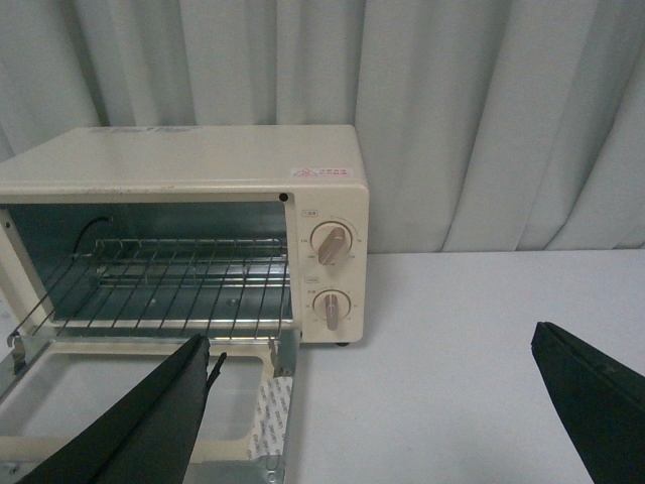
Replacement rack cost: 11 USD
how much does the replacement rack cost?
The replacement rack costs 11 USD.
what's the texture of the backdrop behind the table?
soft vertical folds
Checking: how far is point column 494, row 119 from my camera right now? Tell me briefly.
Point column 494, row 119 sits about 48.3 centimetres away.
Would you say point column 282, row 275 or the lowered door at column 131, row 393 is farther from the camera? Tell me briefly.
Point column 282, row 275 is the farther one.
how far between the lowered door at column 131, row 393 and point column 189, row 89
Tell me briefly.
approx 48.1 centimetres
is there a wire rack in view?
yes, there is
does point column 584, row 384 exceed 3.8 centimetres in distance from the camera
yes
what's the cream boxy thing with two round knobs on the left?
It's a toaster oven.
